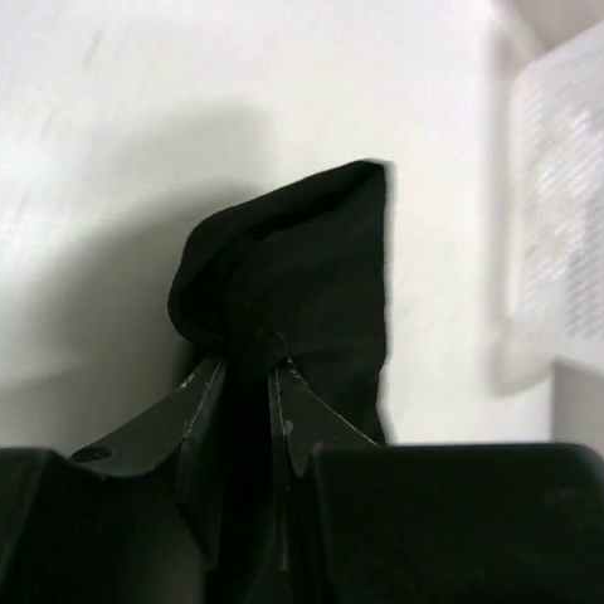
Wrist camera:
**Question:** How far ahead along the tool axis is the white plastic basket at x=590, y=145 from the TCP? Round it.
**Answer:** Around 0.30 metres.

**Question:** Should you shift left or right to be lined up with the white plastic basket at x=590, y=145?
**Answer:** Right.

